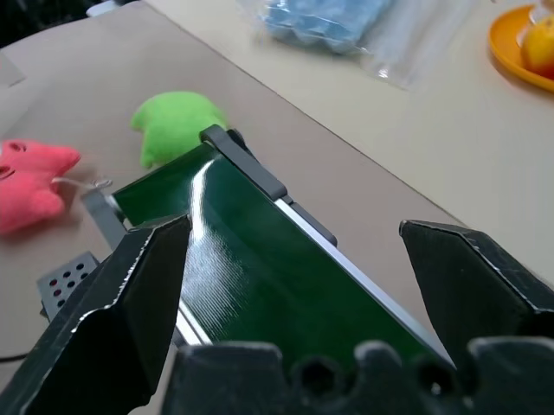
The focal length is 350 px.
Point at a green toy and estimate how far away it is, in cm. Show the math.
Location: (171, 118)
Edge pixels: (143, 138), (212, 103)
Size in the image = sqrt((212 - 143)^2 + (138 - 103)^2) = 77 px
Physical size: about 7.1 cm
Distance = focal length * physical size / size in the image = 350 * 7.1 / 77 = 32.3 cm
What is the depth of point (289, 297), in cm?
17.3
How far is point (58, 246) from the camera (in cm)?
28.9
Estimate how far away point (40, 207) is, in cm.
27.9
